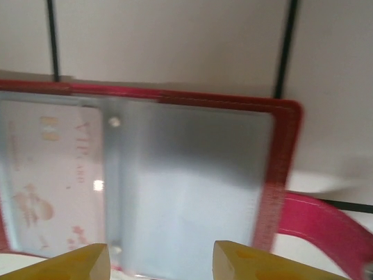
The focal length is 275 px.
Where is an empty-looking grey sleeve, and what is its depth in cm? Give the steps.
Position in the image: (189, 194)
Edges: (120, 191), (259, 203)
Size in the image = √((259 - 120)² + (203 - 191)²) = 140 px
Physical size ≈ 6.6 cm
Depth = focal length × physical size / size in the image = 275 × 6.6 / 140 = 13.0 cm
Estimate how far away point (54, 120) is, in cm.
12.9
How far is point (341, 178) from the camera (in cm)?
11.6
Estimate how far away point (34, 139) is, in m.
0.13
